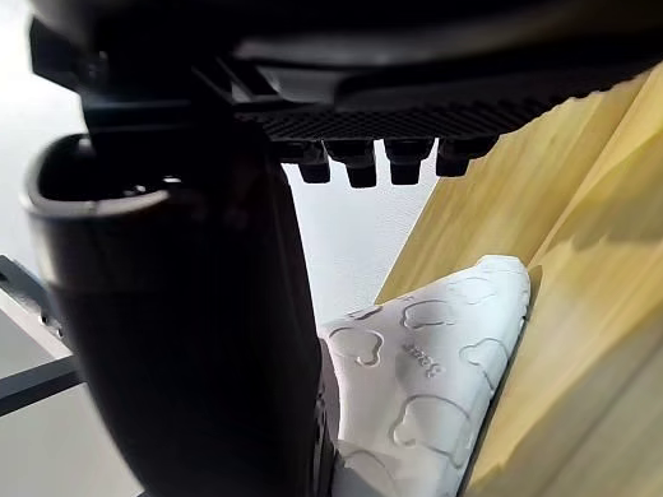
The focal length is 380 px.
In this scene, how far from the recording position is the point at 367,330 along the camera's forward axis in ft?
0.388

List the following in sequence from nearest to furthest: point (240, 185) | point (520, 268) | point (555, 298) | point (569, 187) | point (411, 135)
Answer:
point (240, 185), point (411, 135), point (555, 298), point (520, 268), point (569, 187)

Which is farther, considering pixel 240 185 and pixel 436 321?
pixel 436 321

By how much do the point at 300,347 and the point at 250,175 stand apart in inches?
1.15

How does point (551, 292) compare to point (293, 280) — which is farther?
point (551, 292)

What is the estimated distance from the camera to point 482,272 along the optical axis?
128 millimetres

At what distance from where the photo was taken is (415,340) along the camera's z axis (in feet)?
0.368

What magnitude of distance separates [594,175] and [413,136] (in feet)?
0.384

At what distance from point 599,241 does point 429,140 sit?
0.058 meters

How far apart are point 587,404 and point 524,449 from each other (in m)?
0.022

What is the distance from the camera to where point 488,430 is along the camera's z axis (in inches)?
3.87

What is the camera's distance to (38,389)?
0.472m

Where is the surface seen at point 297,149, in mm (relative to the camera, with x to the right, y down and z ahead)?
(-7, -23, 88)

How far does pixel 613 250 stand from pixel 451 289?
1.86 inches

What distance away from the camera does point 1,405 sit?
43.8 cm

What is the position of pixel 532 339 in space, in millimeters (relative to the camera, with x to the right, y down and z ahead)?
(58, 26, 106)

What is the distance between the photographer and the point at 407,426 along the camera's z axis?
96mm

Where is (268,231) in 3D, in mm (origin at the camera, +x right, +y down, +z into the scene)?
(-9, -3, 58)

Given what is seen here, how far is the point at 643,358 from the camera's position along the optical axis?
2.26 inches

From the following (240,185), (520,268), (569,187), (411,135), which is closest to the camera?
(240,185)

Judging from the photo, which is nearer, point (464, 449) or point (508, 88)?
point (508, 88)

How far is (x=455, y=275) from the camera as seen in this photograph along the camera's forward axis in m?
0.131
